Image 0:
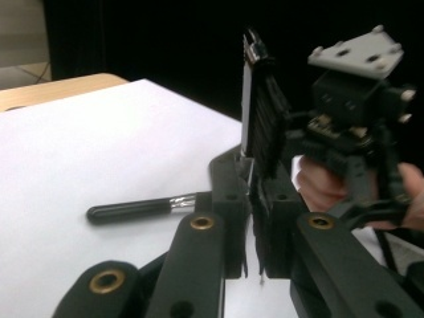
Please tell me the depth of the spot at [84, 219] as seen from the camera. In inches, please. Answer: 10.7 inches.
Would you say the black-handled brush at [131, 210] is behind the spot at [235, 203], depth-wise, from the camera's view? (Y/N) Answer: Y.
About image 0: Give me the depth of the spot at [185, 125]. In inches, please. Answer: 19.1 inches.
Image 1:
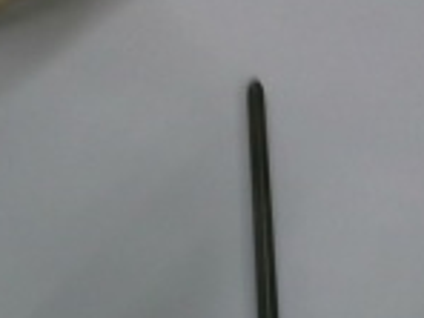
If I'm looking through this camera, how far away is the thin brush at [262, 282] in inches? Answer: 7.1 inches.
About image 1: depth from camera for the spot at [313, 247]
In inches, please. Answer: 7.4 inches.
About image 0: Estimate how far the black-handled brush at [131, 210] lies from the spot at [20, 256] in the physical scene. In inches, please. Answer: 3.7 inches.
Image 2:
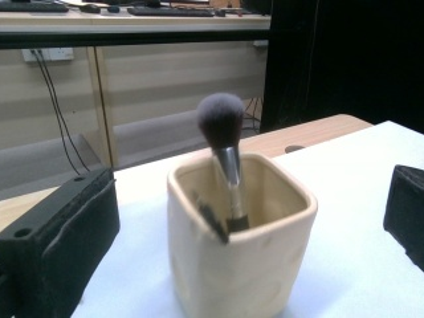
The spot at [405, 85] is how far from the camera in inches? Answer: 40.0 inches.
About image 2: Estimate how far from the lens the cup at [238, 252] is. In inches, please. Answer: 6.0 inches.
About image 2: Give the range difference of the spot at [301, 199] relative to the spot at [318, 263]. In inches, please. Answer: -3.3 inches.
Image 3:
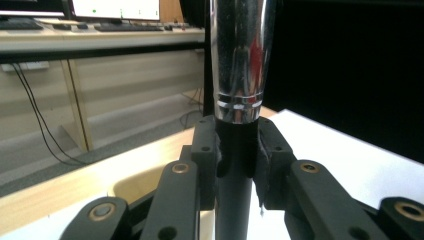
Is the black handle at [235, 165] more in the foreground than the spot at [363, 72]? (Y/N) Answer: Y.
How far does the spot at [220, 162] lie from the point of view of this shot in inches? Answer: 3.5 inches.
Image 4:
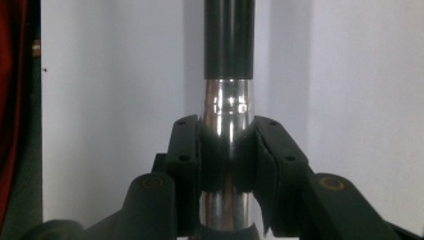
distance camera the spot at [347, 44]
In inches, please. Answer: 5.5 inches.
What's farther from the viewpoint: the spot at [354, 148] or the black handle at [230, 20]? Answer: The spot at [354, 148].
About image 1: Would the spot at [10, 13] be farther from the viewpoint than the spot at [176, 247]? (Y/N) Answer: Y.
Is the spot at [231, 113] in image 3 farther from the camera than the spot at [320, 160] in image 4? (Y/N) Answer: N.
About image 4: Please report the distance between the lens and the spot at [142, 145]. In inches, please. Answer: 6.0 inches.
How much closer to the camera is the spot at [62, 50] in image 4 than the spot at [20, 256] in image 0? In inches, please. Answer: 3.1 inches.
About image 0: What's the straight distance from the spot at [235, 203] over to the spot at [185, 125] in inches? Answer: 16.4 inches.
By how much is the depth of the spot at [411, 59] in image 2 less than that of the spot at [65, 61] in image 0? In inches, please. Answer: 12.2 inches.
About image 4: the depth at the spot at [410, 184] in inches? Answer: 5.8 inches.
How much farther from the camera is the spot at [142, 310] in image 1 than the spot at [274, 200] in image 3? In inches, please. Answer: 3.8 inches.
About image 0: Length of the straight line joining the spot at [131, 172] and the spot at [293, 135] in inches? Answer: 7.9 inches.
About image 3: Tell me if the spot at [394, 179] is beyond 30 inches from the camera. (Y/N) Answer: N.
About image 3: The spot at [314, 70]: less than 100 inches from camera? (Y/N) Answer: Y.
